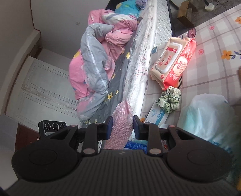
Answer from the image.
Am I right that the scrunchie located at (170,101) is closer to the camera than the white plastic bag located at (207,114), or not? No
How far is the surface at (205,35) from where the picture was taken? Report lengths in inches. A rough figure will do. 10 inches
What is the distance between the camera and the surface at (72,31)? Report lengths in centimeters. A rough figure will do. 226 centimeters
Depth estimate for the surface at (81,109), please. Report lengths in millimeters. 1179 millimeters
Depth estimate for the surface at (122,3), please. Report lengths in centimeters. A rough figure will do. 102 centimeters
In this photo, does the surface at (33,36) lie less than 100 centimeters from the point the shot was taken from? No
